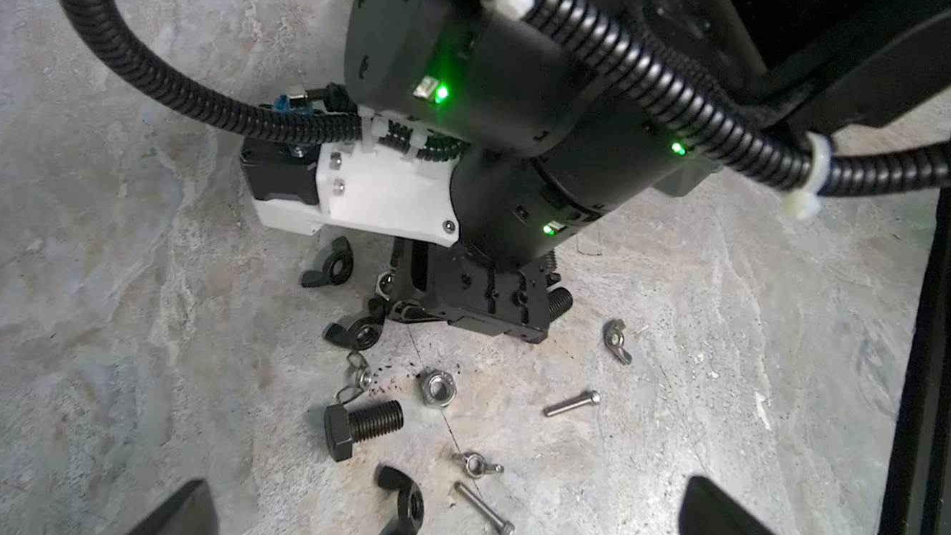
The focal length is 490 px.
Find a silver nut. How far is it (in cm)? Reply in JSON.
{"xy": [437, 381], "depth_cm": 28.9}
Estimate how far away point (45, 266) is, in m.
0.283
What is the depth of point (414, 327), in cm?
30.5
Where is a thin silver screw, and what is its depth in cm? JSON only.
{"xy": [590, 396], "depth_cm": 29.9}
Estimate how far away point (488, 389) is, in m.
0.295
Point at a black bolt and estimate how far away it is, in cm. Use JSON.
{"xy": [355, 426], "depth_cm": 25.9}
